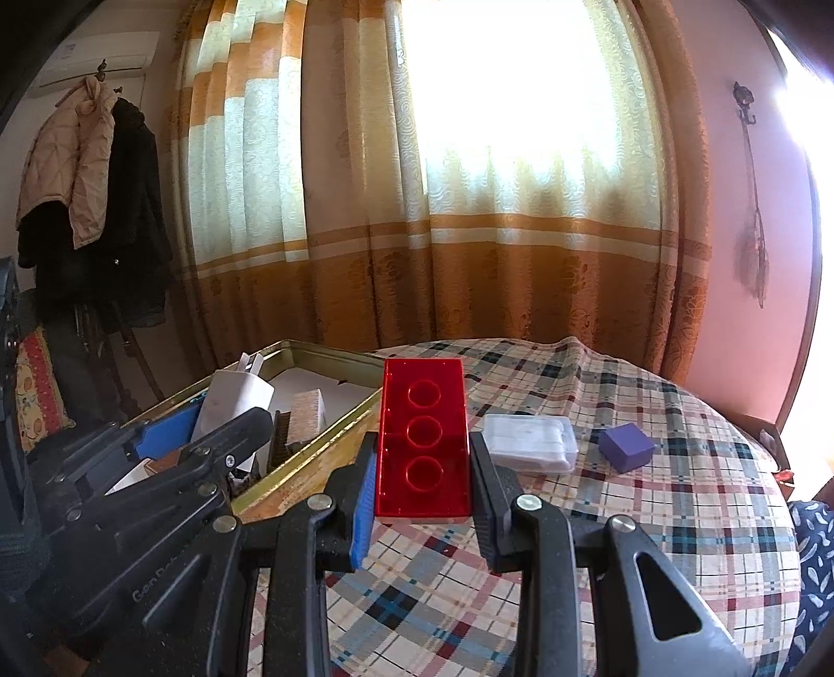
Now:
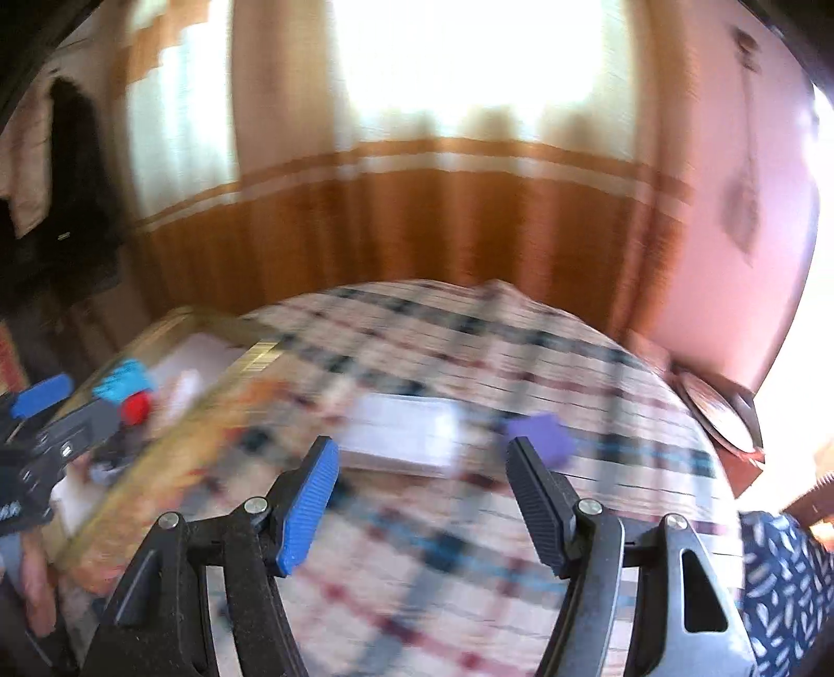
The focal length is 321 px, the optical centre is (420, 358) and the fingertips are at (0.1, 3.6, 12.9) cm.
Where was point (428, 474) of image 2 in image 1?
[555, 470]
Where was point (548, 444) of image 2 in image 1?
[632, 447]
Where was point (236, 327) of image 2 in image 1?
[343, 363]
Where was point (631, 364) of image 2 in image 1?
[680, 393]
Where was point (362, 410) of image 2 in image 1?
[494, 427]
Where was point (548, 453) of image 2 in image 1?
[633, 453]
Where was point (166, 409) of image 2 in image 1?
[293, 427]
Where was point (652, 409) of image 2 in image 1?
[702, 420]
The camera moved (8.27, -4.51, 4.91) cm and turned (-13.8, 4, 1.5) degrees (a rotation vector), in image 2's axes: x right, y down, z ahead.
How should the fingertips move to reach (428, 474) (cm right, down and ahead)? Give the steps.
Same point in image 1: (555, 470)
Lens distortion: too large to triangulate
Estimated depth ≈ 19.1 cm
Right of the camera ≈ 0.5 cm
Down from the camera ≈ 7.2 cm
From the fingertips = (right, down, depth) - fingertips = (0.5, 7.2, 19.1) - (0.1, 3.6, 12.9) = (0.4, 3.6, 6.2) cm
Would closing now pinch that exact spot? no
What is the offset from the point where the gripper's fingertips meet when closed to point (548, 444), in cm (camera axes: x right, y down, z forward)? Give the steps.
Same point in image 1: (632, 447)
Lens distortion: too large to triangulate
Estimated depth ≈ 18.8 cm
Right of the camera ≈ 8.1 cm
Down from the camera ≈ 5.5 cm
From the fingertips = (right, down, depth) - fingertips = (8.1, 5.5, 18.8) - (0.1, 3.6, 12.9) = (8.0, 1.9, 5.9) cm
Would closing now pinch that exact spot? no
